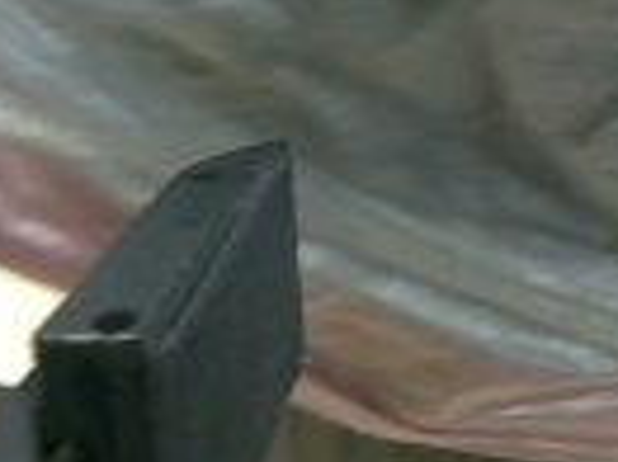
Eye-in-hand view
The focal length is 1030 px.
Input: What is the true 3D distance from point x=242, y=289 to point x=365, y=407? Round it.
Output: 5 centimeters
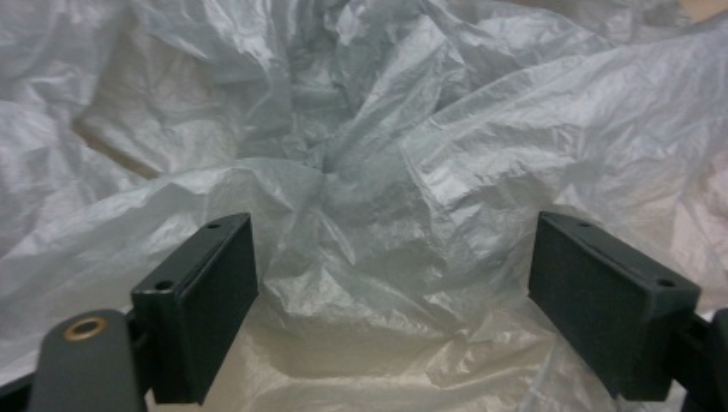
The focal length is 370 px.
Input: What is the true 3D distance from point x=150, y=378 to point x=280, y=354? Round it.
Output: 6 centimeters
